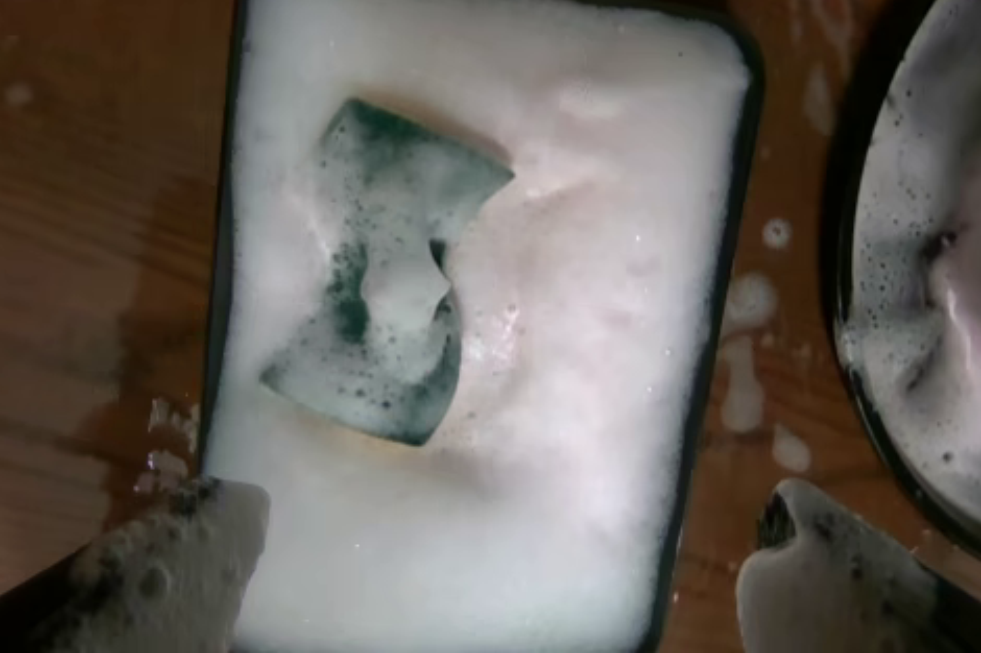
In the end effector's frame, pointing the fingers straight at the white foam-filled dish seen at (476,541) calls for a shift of 0.9 cm to the left and 13.8 cm down.
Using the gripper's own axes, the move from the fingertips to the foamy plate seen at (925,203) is 19.2 cm to the right, 3.1 cm down and 21.8 cm forward.
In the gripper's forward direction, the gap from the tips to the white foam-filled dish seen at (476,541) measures 12.3 cm.
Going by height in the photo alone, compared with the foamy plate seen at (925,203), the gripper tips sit lower.
